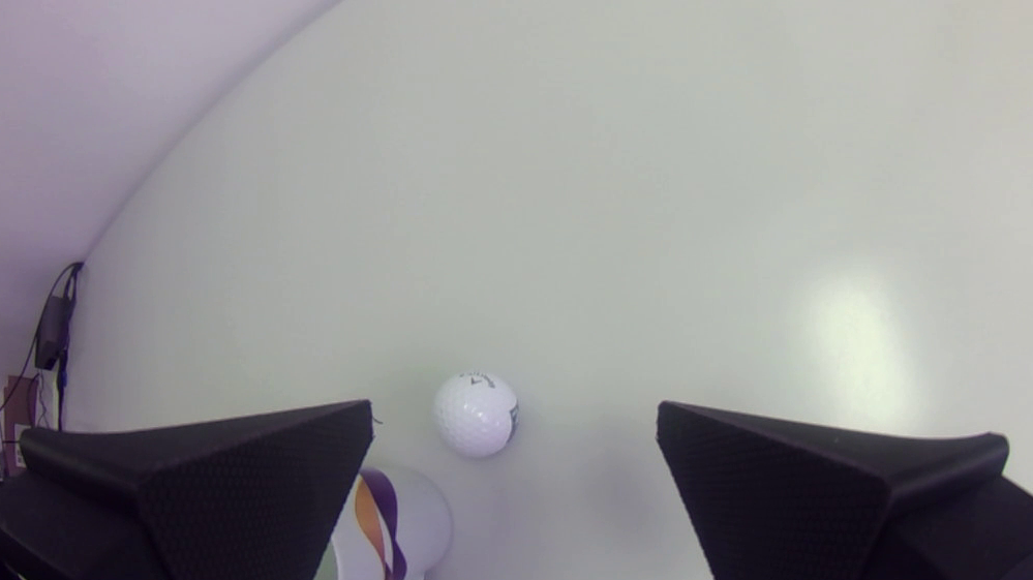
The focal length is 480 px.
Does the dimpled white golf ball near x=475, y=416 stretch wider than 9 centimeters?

No.

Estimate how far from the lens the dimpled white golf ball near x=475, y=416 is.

21.6 centimeters.

